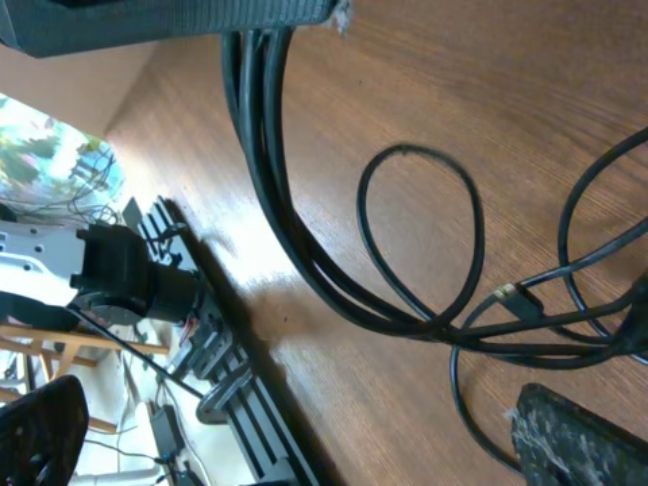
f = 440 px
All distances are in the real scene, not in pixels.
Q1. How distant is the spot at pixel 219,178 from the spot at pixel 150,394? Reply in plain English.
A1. The spot at pixel 150,394 and the spot at pixel 219,178 are 176.9cm apart.

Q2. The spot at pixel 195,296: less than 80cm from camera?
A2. yep

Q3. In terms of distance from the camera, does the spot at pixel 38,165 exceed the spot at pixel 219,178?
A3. yep

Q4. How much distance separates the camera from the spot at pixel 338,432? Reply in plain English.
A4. The range from the camera to the spot at pixel 338,432 is 38.2cm.

